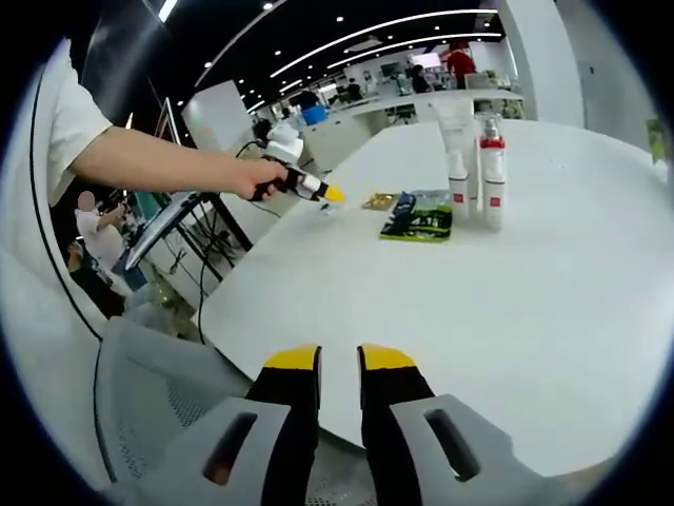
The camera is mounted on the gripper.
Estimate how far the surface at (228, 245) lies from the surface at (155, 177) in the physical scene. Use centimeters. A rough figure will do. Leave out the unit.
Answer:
196
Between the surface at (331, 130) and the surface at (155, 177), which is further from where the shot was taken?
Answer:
surface at (331, 130)
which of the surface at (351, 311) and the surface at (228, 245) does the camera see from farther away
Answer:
surface at (228, 245)
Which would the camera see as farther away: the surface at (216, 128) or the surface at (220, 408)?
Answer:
surface at (216, 128)
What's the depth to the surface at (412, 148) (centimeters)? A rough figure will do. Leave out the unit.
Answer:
65
